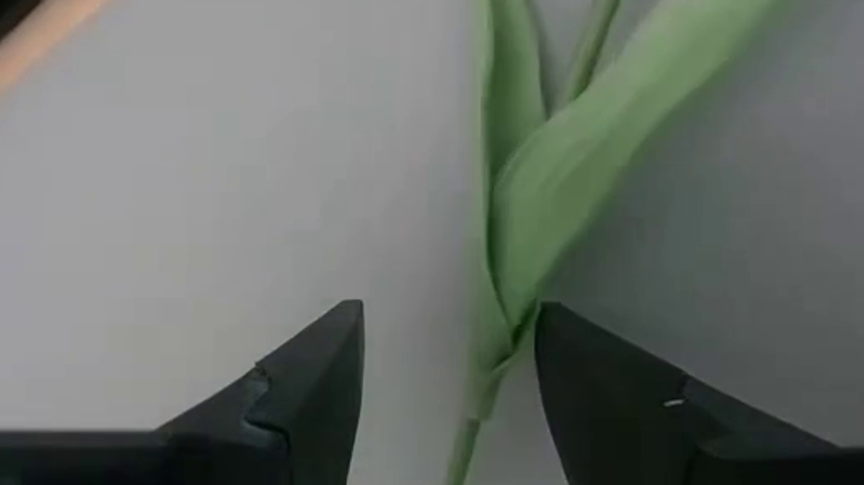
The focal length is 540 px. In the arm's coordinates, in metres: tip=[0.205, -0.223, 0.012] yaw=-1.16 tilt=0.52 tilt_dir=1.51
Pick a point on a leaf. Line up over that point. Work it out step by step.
Leaf: at (561, 173)
Where the gripper would land: (474, 304)
Error right in the image ≈ 0.018 m
Error up in the image ≈ 0.029 m
Image right, in the arm's axes = (cos(yaw), sin(yaw)) = (cos(-1.16), sin(-1.16)) = (0.399, -0.917)
Image up, in the arm's axes = (-sin(yaw), cos(yaw)) = (0.917, 0.399)
Move = error right × image right + error up × image up = 0.018 × (0.399, -0.917) + 0.029 × (0.917, 0.399) = (0.034, -0.005) m
Target = tip + move = (0.205, -0.223) + (0.034, -0.005) = (0.239, -0.228) m
Distance to move = √(0.034² + (-0.005)²) = 0.034 m
Lined up to begin with (within 0.02 m)? 0.034 ≥ 0.02, so no
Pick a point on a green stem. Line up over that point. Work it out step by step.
Green stem: at (585, 74)
Where the gripper would land: (474, 304)
Error right in the image ≈ 0.021 m
Error up in the image ≈ 0.049 m
Image right, in the arm's axes = (cos(yaw), sin(yaw)) = (cos(-1.16), sin(-1.16)) = (0.399, -0.917)
Image up, in the arm's axes = (-sin(yaw), cos(yaw)) = (0.917, 0.399)
Move = error right × image right + error up × image up = 0.021 × (0.399, -0.917) + 0.049 × (0.917, 0.399) = (0.053, 0.000) m
Target = tip + move = (0.205, -0.223) + (0.053, 0.000) = (0.258, -0.223) m
Distance to move = √(0.053² + 0.000²) = 0.053 m
Lined up to begin with (within 0.02 m)? 0.053 ≥ 0.02, so no
